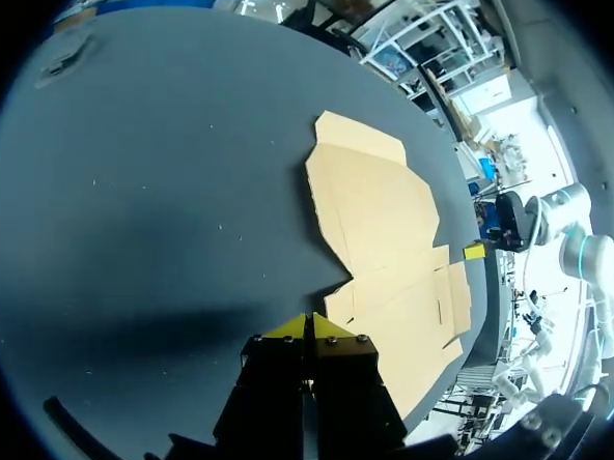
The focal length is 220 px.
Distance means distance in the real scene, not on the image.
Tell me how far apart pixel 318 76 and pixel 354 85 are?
0.085m

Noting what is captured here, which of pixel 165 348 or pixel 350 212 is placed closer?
pixel 165 348

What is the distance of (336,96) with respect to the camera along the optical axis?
26.3 centimetres

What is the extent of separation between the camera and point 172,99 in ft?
0.446

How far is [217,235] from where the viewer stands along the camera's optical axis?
13.8cm

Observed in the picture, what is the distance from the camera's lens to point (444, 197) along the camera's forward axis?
0.409 metres

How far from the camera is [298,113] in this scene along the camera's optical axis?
0.211 metres

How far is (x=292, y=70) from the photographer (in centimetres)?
22.9

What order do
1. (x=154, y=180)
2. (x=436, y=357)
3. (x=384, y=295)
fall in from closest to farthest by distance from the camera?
(x=154, y=180) → (x=384, y=295) → (x=436, y=357)

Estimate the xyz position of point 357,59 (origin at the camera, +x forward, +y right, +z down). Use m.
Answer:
(2.121, 0.632, -2.205)

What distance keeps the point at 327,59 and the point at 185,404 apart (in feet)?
1.528

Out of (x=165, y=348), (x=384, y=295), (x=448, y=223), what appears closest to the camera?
(x=165, y=348)

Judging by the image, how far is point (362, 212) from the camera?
0.226 meters

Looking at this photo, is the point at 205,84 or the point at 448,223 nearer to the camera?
the point at 205,84

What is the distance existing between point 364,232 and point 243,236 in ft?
0.414

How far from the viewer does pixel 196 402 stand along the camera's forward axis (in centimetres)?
9.6

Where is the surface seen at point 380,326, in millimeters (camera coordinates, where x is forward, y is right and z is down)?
(204, 77, 101)

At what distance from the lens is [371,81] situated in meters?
0.361

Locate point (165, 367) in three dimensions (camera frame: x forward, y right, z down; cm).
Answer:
(9.4, -8.9, 8.4)

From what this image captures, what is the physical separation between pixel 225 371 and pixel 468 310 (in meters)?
0.398

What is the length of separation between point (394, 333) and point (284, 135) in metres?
0.242

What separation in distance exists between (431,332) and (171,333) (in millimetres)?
334

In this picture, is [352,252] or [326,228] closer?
[326,228]
